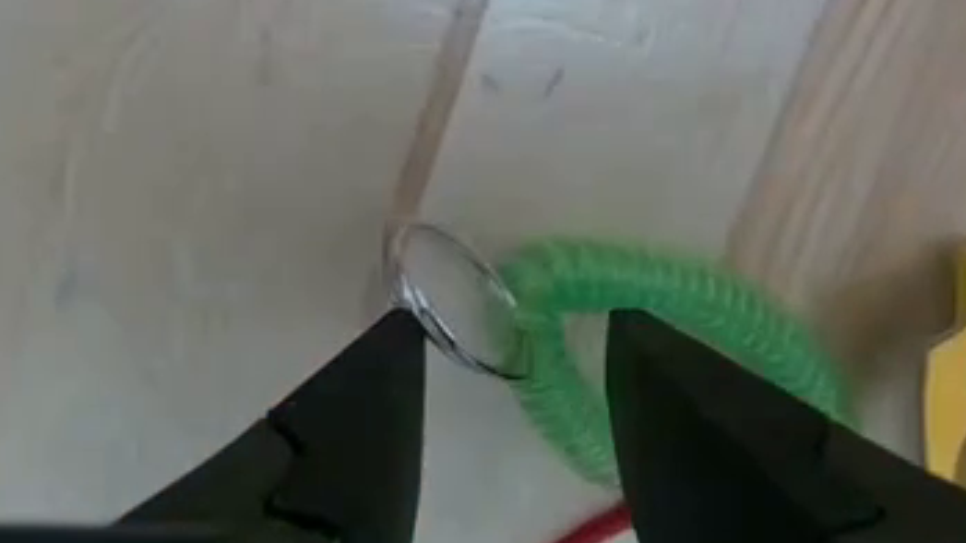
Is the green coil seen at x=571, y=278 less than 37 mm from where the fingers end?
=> Yes.
